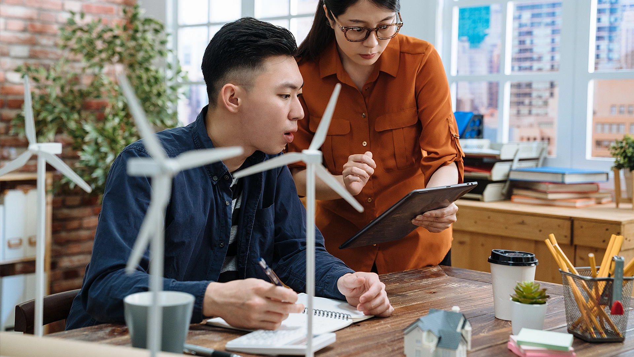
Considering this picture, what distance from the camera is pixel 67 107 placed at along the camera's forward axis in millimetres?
3537

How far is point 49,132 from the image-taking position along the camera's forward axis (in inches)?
135

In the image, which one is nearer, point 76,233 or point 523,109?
point 523,109

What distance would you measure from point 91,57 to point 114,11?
589 mm

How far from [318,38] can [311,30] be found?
4 cm

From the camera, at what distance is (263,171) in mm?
1501

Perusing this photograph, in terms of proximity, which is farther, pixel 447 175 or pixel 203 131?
pixel 447 175

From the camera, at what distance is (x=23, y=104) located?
11.8ft

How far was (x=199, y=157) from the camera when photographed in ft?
2.04

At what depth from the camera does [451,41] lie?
3.26 m

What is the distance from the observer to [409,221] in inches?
62.0

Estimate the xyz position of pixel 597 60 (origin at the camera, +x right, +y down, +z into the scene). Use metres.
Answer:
(1.38, -0.58, 2.85)

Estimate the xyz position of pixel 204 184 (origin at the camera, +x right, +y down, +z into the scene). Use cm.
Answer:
(-26, 1, 134)

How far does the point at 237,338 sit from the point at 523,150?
2.22 metres

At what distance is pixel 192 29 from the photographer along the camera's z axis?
13.5 feet

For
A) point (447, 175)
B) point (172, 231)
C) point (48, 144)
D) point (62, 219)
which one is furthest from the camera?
point (62, 219)

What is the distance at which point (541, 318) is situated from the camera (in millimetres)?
1076

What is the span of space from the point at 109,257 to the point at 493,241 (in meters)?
1.94

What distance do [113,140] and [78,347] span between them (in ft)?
9.35

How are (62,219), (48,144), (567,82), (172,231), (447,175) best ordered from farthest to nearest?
1. (62,219)
2. (567,82)
3. (447,175)
4. (172,231)
5. (48,144)

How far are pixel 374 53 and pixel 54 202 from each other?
9.34 feet

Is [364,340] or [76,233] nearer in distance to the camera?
[364,340]

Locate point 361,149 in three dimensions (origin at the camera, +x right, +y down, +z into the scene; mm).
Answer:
(136, -88, 1795)
